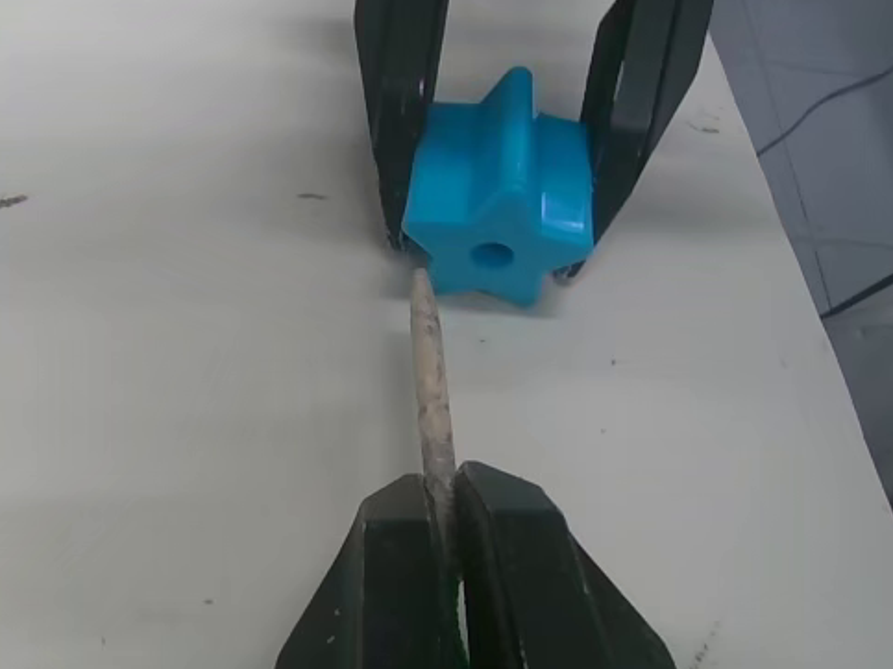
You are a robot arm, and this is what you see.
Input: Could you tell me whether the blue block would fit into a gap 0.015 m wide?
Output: no
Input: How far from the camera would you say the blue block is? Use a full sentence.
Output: The z-distance from the camera to the blue block is 0.126 m.
